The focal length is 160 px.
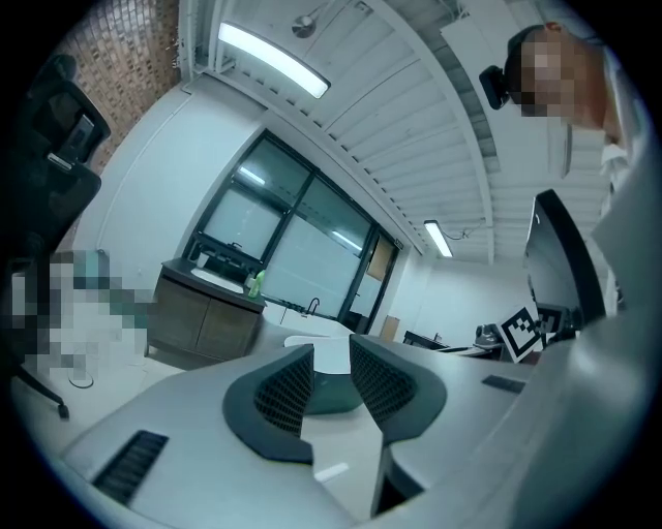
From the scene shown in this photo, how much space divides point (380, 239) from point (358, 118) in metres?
2.212

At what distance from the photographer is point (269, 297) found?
206.1 cm

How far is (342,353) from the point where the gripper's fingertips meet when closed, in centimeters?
177.1

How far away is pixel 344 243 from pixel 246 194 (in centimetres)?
169.9

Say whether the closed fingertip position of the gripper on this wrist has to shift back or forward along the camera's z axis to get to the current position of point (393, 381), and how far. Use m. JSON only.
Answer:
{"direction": "back", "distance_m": 0.044}

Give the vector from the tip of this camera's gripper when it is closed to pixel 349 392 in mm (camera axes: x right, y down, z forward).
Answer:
(127, 1005, 933)

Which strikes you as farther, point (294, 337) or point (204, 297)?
point (294, 337)

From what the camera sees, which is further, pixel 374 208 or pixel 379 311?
pixel 379 311

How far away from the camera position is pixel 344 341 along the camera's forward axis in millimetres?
1724

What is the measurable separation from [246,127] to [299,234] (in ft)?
5.000

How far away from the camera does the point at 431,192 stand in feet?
6.490

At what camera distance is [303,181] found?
2.183 m

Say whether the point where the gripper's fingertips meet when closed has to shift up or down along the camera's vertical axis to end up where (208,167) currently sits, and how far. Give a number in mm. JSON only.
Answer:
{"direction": "up", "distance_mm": 1005}

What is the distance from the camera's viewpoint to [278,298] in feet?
7.027

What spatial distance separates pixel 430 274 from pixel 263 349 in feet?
12.334

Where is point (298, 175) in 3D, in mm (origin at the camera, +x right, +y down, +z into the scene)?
(-506, -1298, 2122)

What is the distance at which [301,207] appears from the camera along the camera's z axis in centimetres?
218.0

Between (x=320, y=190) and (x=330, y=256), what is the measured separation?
107.8 centimetres

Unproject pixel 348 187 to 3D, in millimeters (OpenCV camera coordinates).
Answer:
(254, -1210, 2379)

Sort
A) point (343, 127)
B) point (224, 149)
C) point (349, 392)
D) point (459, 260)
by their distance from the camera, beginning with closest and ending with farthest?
point (349, 392) → point (224, 149) → point (343, 127) → point (459, 260)

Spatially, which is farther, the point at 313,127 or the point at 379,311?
the point at 379,311

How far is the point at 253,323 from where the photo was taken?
105.9 cm

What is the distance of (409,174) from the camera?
1.882 m

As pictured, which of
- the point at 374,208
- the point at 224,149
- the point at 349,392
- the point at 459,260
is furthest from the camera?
the point at 459,260

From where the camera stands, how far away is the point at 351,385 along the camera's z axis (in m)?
1.034

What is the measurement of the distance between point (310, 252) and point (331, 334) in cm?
136.5

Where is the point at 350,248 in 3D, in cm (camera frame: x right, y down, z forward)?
(31.7, -24.2, 276.5)
